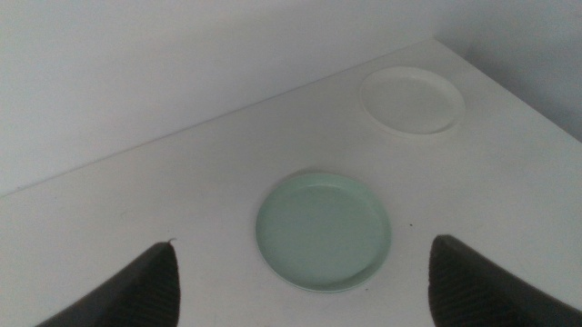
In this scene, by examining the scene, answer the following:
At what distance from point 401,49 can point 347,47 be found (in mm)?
157

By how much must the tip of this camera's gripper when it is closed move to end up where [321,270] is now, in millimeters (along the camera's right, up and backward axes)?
(37, -110, -425)

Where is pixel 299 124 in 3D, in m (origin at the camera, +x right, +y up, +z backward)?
(0.016, 0.070, -0.735)

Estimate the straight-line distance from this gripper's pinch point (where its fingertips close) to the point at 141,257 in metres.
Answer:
0.045

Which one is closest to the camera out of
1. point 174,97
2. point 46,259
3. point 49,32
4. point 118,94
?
point 49,32

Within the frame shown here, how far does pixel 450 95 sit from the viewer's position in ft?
2.525

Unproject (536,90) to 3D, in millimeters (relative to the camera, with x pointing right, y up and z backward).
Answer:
(524, 157, -883)

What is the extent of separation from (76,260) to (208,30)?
1.213 feet

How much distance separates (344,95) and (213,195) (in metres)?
0.325

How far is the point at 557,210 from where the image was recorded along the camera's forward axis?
614mm

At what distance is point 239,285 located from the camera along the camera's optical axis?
0.534m

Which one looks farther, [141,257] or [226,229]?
[226,229]

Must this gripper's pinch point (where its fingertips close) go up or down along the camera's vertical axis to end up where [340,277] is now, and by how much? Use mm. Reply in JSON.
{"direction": "down", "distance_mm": 117}

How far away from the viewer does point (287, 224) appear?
0.589m

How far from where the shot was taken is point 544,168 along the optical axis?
2.184ft

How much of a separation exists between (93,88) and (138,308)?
0.557m

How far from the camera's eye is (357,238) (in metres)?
0.575

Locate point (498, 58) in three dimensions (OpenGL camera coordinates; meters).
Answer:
(0.470, 0.238, -0.936)

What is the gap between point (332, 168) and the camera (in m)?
0.671

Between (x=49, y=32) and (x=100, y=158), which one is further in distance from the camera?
(x=100, y=158)

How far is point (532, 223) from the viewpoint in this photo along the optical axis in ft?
1.963

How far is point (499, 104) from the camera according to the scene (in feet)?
2.516

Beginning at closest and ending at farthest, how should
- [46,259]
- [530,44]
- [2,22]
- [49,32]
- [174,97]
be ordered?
[2,22] < [49,32] < [46,259] < [174,97] < [530,44]

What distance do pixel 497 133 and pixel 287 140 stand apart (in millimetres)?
363

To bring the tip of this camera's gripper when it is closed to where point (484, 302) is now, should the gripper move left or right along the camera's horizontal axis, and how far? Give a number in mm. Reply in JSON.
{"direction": "right", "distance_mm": 38}

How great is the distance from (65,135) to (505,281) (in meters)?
0.641

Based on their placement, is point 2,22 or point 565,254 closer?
point 2,22
